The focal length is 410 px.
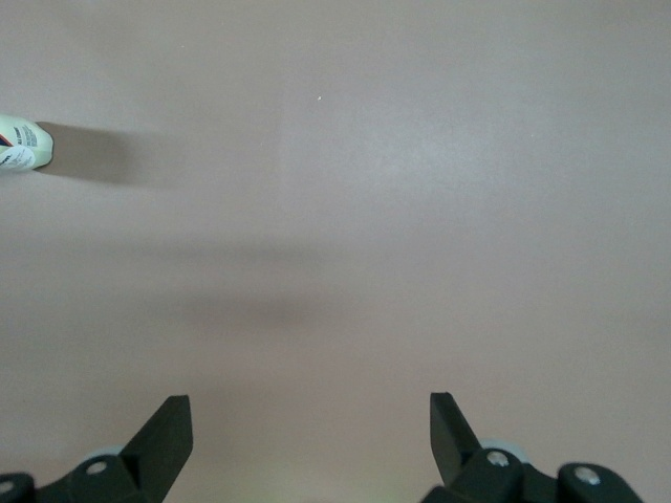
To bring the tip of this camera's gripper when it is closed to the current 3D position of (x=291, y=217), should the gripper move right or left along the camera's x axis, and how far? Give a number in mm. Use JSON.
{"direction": "left", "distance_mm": 59}

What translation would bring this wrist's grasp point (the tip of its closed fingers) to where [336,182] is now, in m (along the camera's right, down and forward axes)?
(0.008, -0.164, 0.441)

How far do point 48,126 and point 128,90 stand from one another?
13.3 centimetres

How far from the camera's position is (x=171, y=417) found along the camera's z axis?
13.9 centimetres

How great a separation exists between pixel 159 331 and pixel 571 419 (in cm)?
68.1

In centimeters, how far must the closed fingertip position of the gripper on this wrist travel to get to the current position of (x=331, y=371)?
50.1

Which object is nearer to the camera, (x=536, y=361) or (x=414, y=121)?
(x=414, y=121)

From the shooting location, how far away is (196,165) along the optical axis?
1.979ft

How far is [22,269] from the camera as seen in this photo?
629 millimetres

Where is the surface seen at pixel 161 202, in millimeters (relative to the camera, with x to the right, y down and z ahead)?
(-267, -76, 612)

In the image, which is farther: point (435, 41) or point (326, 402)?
point (326, 402)

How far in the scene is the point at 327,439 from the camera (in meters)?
0.665

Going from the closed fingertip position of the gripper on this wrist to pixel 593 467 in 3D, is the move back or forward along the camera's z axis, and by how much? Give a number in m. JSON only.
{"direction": "back", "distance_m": 0.065}

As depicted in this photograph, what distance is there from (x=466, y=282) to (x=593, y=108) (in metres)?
0.313

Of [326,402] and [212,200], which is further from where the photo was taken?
[326,402]

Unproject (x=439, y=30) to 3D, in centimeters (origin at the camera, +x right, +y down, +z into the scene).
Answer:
(14.5, -31.6, 57.2)

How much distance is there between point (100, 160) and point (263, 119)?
0.254 metres

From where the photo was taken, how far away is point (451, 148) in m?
0.595

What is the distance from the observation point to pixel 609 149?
0.593 metres

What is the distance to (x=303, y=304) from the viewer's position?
2.075ft

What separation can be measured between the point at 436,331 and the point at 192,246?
40.1 centimetres

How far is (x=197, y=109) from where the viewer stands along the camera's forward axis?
1.941 feet

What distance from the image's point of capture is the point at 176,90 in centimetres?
58.8

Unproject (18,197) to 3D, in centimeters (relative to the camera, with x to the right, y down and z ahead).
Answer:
(-48.7, -8.5, 61.2)

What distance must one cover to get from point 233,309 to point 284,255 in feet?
0.392
